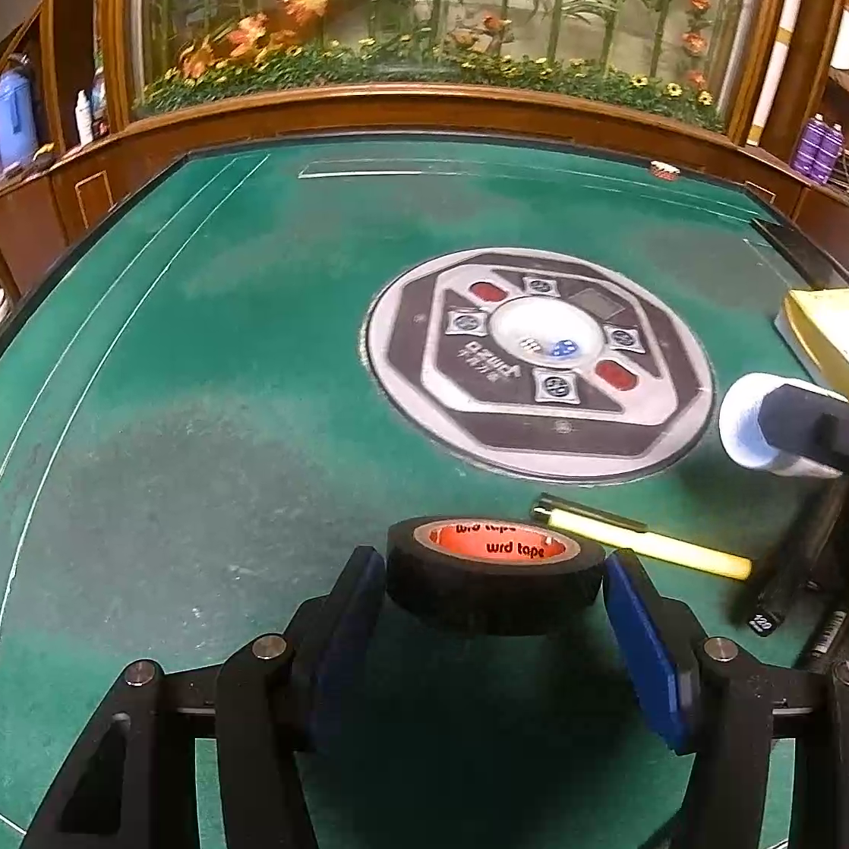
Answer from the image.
Please estimate how far the yellow pen seen at [652, 541] lies from the green table seen at [195, 440]. Answer: approx. 19.3 cm
Edge to edge, how wide is the black tape roll seen at [494, 569]? Answer: approx. 5.5 cm
what depth is the round grey dice console seen at [539, 364] at Answer: approx. 23.1 cm
